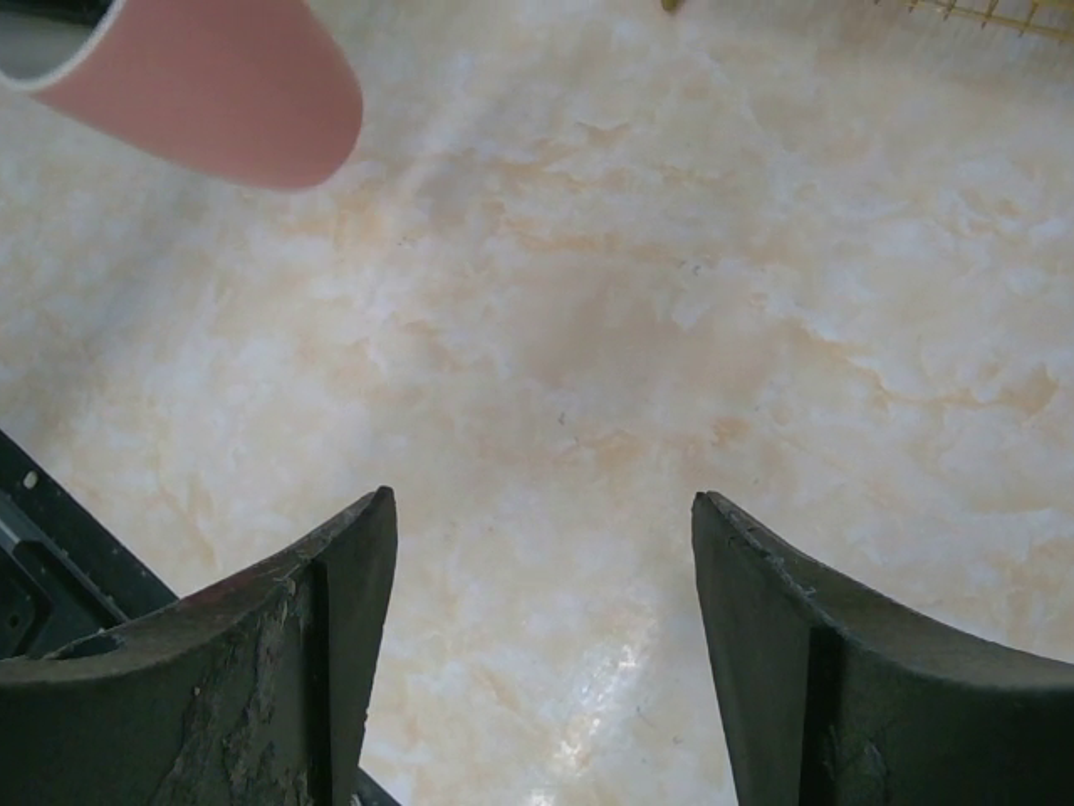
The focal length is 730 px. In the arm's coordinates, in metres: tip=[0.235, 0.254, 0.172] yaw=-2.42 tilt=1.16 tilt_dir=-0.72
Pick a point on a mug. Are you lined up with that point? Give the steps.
Mug: at (213, 79)
Going straight down, the gripper lands at: (665, 560)
Error right in the picture ≈ -0.112 m
Error up in the picture ≈ 0.139 m
Picture right, in the arm's axes = (cos(yaw), sin(yaw)) = (cos(-2.42), sin(-2.42)) = (-0.751, -0.661)
Picture up, in the arm's axes = (-sin(yaw), cos(yaw)) = (0.661, -0.751)
Move = error right * picture right + error up * picture up = -0.112 * (-0.751, -0.661) + 0.139 * (0.661, -0.751) = (0.176, -0.030) m
Goal = tip + move = (0.235, 0.254) + (0.176, -0.030) = (0.411, 0.224) m
Length of the move = sqrt(0.176^2 + (-0.030)^2) = 0.179 m
Lined up (within 0.02 m)? 0.179 >= 0.02, so no
